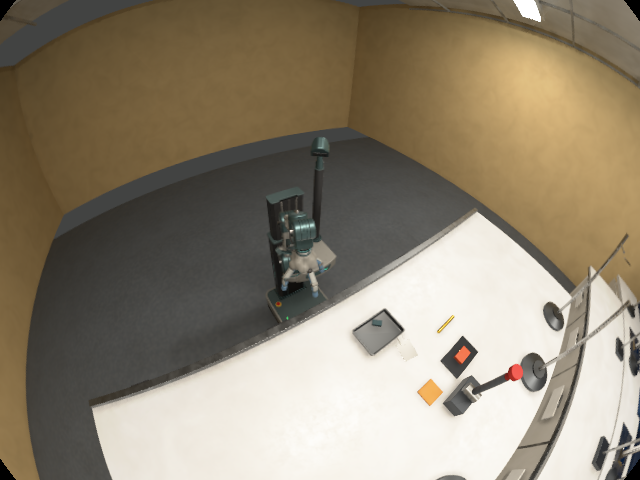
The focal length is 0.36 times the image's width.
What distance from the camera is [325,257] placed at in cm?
146.9

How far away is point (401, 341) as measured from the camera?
1.047m

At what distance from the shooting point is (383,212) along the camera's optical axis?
3332 millimetres

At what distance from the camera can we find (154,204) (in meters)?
3.246

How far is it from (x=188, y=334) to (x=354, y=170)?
12.379 ft

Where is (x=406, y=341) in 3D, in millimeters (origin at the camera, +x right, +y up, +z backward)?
(436, -512, -1047)

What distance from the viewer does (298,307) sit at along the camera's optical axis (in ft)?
6.193

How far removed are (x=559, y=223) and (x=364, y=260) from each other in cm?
364.4

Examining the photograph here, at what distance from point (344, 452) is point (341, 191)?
3428 mm

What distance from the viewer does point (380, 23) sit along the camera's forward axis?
3725 millimetres

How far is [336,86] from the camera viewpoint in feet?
17.355

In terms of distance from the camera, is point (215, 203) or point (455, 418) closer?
point (455, 418)

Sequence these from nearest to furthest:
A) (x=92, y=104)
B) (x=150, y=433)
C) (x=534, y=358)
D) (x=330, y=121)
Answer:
(x=150, y=433) → (x=534, y=358) → (x=92, y=104) → (x=330, y=121)

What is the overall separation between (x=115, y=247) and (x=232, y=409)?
319.8cm

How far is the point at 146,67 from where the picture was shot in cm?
265.6

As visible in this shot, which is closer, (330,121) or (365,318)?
(365,318)

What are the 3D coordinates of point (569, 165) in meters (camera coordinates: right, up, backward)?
(3.969, 1.185, -2.032)

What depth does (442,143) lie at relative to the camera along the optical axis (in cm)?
412.3

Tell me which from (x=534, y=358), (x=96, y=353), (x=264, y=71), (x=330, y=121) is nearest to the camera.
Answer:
(x=534, y=358)

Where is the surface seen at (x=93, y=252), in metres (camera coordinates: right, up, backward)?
(-3.470, -0.191, -2.375)

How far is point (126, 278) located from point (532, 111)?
6405 mm

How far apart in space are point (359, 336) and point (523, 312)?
4.033 ft

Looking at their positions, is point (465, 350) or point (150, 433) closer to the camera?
point (150, 433)
